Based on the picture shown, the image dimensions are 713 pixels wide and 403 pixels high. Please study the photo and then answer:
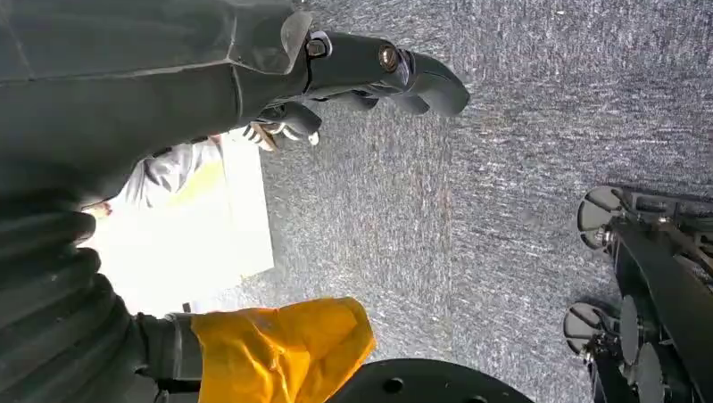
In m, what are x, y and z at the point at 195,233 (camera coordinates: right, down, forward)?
(-0.539, 0.107, 1.293)

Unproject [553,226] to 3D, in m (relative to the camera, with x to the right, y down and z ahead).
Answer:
(0.318, 0.040, 0.605)

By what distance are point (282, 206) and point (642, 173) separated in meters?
1.033

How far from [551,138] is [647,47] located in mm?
161

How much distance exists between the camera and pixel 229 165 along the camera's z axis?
51.26 inches

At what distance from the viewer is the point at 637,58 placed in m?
0.467

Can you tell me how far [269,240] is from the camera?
1.474 m

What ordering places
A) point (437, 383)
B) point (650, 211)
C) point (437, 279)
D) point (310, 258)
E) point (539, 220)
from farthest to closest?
point (310, 258) > point (437, 279) > point (539, 220) > point (650, 211) > point (437, 383)

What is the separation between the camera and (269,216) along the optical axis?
55.56 inches

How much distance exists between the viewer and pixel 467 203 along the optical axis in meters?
0.728

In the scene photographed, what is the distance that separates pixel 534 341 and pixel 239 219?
103.9 centimetres

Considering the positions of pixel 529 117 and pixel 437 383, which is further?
pixel 529 117

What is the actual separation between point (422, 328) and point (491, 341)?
187mm

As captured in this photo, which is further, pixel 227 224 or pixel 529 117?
pixel 227 224

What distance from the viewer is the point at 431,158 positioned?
0.769 metres

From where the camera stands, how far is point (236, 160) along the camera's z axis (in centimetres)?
131.2

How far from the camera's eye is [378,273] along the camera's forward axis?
0.990 meters

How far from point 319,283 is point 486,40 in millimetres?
865

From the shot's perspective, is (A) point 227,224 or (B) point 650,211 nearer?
(B) point 650,211

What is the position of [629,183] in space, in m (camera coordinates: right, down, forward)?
(0.371, -0.025, 0.506)

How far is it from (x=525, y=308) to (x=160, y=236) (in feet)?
3.513

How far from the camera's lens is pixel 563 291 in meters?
0.621

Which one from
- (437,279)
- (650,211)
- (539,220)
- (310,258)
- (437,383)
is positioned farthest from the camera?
(310,258)
